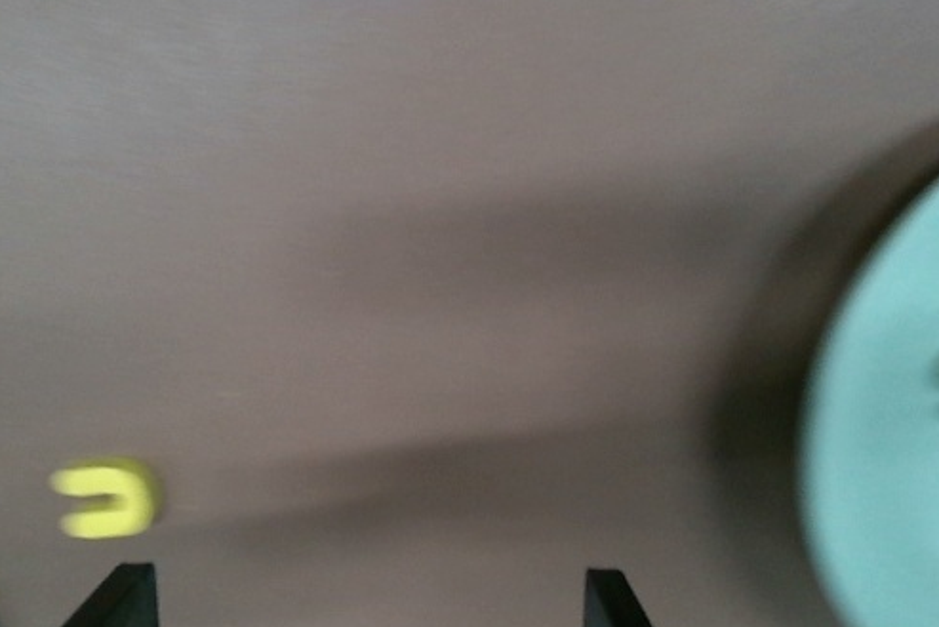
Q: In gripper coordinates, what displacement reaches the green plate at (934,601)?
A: 6.8 inches to the right, 1.5 inches down, 2.5 inches forward
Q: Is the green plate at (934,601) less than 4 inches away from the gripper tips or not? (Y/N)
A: N
